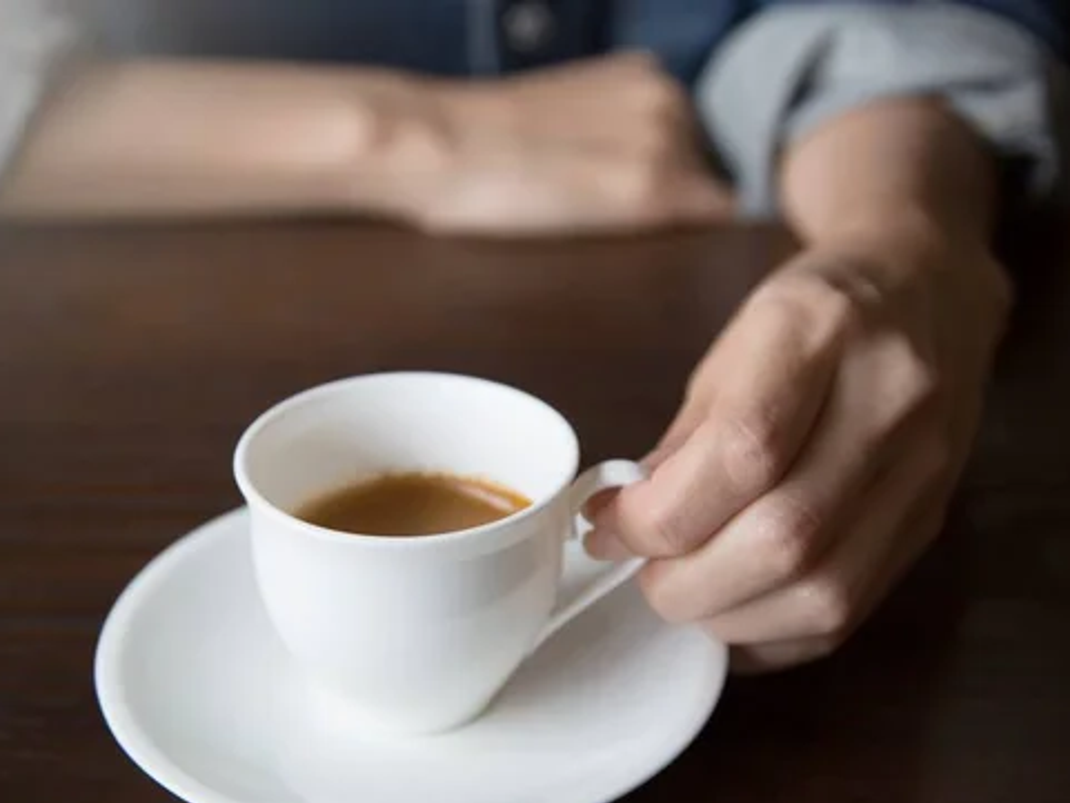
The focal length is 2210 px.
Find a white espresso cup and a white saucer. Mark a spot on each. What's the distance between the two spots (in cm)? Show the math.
White espresso cup: at (434, 583), depth ≈ 45.9 cm
White saucer: at (381, 786), depth ≈ 46.6 cm
Offset across the image ≈ 4.5 cm
Depth offset = 46.6 − 45.9 = 0.7 cm
Distance = √(offset across the image² + depth offset²) = √(4.5² + 0.7²) = 4.6 cm
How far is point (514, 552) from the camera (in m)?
0.467
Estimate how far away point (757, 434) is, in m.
0.482
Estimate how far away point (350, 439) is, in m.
0.521
